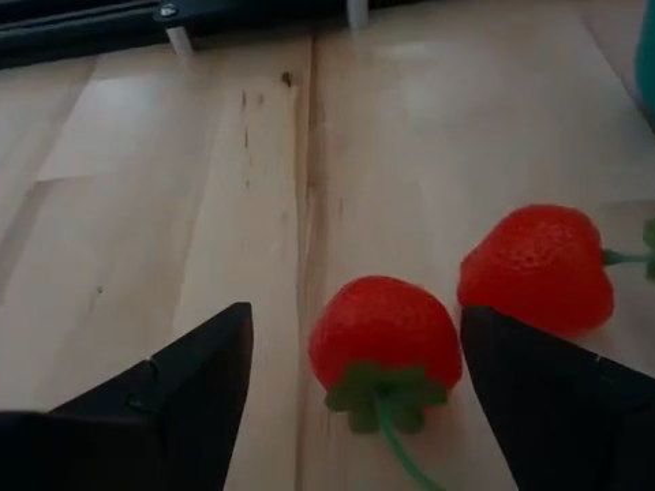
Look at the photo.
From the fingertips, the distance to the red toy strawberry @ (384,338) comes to 0.7 centimeters.
